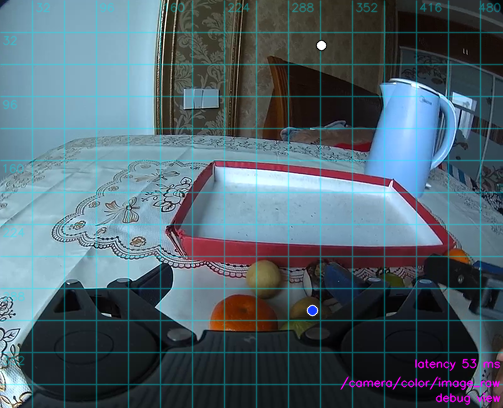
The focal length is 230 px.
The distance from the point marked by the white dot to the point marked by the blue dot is 180 centimetres.
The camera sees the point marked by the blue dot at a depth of 15 centimetres.
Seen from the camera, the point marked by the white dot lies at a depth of 134 centimetres.
